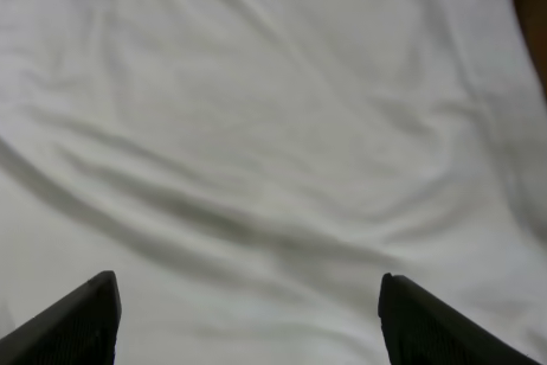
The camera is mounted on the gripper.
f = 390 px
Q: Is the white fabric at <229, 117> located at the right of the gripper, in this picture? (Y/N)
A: N.
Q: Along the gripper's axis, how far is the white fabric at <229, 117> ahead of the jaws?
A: 0.157 m.
